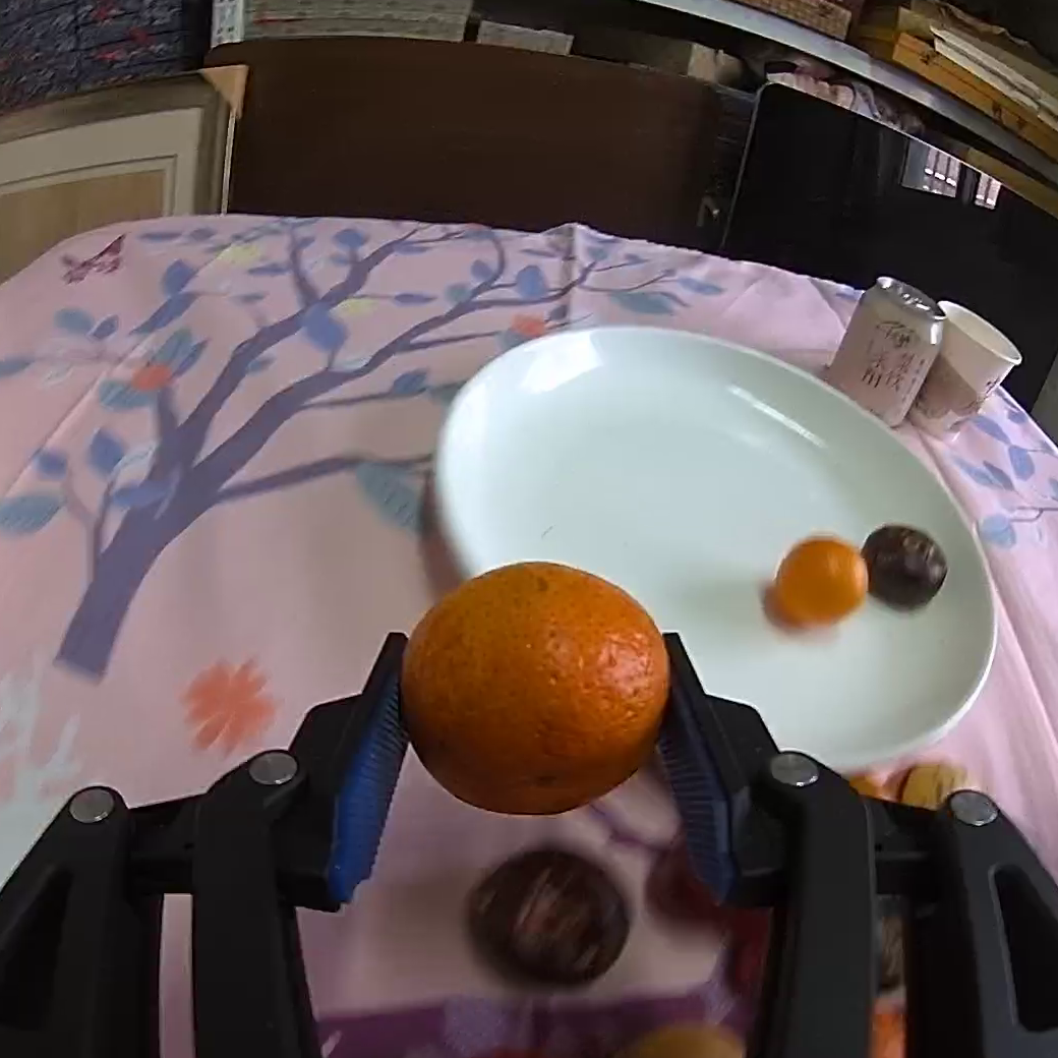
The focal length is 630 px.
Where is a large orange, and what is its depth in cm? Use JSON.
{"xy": [537, 678], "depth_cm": 8.6}
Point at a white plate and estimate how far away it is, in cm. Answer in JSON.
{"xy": [655, 462], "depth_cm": 29.7}
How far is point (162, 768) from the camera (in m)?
0.15
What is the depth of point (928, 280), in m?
1.02
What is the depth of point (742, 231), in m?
0.98
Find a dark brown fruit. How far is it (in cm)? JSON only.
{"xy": [904, 557], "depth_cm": 24.0}
